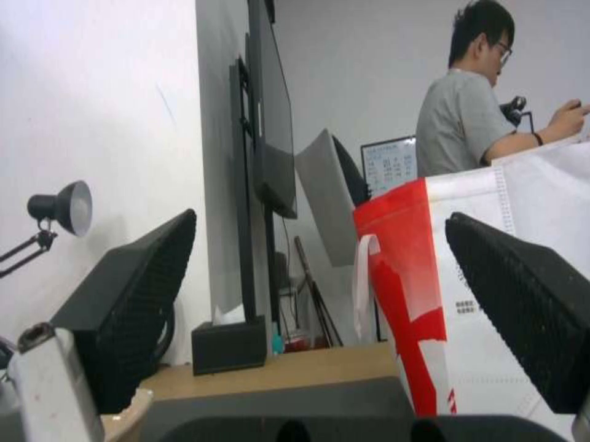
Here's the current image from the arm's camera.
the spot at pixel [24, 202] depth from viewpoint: 102.9 centimetres
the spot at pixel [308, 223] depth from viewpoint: 314.4 centimetres
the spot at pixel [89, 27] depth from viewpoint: 104.6 centimetres
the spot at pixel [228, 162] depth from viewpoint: 124.9 centimetres
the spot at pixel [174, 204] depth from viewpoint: 99.7 centimetres
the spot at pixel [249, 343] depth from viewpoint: 87.0 centimetres
